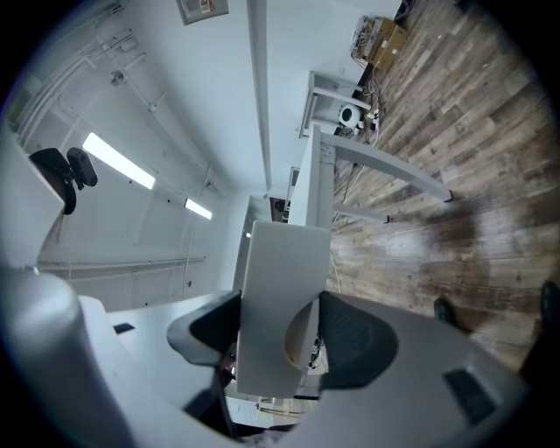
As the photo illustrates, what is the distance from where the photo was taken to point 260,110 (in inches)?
70.40

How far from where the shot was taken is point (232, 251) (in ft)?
14.486

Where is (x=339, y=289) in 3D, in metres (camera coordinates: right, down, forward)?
(0.681, 0.739, 1.391)

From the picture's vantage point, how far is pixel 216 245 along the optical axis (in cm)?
439.2

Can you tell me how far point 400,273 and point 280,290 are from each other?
967 millimetres

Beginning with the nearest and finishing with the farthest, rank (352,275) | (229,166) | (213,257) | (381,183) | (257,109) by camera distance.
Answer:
(381,183) → (352,275) → (257,109) → (229,166) → (213,257)

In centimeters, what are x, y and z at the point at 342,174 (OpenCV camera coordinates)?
(92.0, -77.3, 179.4)

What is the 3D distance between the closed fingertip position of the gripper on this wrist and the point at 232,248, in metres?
4.701

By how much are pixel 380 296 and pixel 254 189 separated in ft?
15.727

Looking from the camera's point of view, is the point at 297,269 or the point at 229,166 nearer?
the point at 297,269

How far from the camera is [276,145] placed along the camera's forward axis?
2.610m

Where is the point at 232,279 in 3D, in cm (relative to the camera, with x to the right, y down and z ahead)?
(-168.9, 185.5, 425.7)

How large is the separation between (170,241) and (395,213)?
4.054m

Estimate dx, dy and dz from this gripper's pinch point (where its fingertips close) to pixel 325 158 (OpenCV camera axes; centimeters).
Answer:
(12.8, -23.8, 22.2)

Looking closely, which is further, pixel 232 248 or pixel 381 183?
pixel 232 248

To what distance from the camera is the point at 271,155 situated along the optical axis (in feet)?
9.628

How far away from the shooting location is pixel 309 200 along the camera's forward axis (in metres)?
0.274

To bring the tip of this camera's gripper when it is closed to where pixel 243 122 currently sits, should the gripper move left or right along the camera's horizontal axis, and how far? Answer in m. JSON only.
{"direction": "left", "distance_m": 0.671}

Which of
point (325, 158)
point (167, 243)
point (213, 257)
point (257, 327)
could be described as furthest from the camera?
point (213, 257)

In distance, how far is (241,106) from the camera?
1.654m

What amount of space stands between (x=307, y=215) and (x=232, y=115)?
8.635 feet

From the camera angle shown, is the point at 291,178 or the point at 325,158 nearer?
the point at 325,158

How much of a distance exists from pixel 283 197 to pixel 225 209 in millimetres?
2199

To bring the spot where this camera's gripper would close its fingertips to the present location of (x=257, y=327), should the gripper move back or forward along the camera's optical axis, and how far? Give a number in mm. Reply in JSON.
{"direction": "back", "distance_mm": 20}

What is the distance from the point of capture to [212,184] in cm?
354.8

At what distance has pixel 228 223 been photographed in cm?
455.0

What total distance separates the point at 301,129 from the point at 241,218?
3.670 meters
